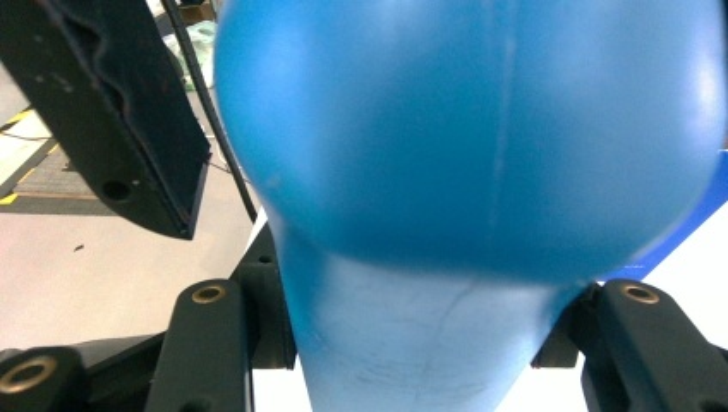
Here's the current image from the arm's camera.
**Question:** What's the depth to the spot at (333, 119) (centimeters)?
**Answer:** 3.8cm

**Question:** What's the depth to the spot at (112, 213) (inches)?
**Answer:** 51.6in

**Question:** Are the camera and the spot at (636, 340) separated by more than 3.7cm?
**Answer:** yes

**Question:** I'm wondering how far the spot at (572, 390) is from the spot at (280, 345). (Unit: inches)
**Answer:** 11.1in

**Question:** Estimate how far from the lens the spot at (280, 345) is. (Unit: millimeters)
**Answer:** 81mm

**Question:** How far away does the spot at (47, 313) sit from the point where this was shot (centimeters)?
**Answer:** 104.4cm

